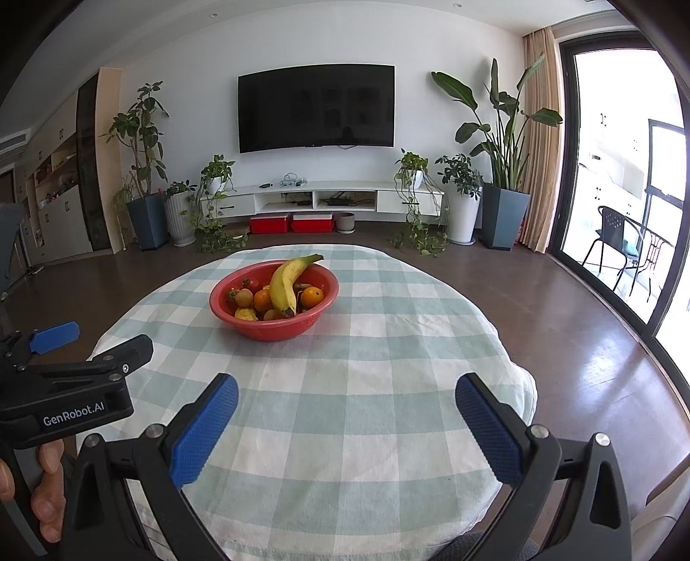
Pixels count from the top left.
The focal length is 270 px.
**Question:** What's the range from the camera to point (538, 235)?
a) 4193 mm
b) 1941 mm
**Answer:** b

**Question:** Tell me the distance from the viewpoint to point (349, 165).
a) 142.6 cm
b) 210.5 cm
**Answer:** b

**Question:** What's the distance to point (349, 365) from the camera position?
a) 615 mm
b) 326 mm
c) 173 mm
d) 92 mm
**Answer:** b

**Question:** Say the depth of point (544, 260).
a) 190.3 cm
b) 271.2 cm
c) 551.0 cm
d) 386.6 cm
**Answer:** a

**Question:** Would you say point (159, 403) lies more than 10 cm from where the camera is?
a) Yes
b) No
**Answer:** a

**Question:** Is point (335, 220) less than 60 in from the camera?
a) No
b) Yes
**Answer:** a

